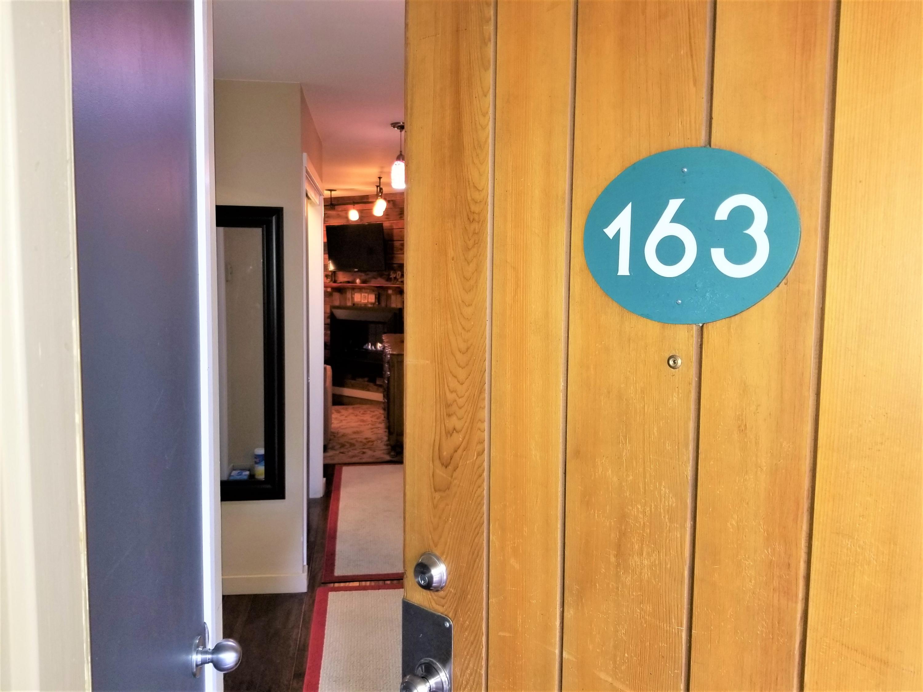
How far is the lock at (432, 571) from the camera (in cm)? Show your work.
Edge pixels: (430, 552), (430, 590)
Actual span ~ 6.1 cm
Span in the image = 590 - 552 = 38 px
Focal length ~ 690 px
Distance from the camera = focal length * actual span / span in the image = 690 * 6.1 / 38 = 110.8 cm
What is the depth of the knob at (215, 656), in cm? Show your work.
Edge pixels: (191, 655), (241, 655)
Actual span ~ 8.5 cm
Span in the image = 241 - 191 = 50 px
Distance from the camera = focal length * actual span / span in the image = 690 * 8.5 / 50 = 117.3 cm
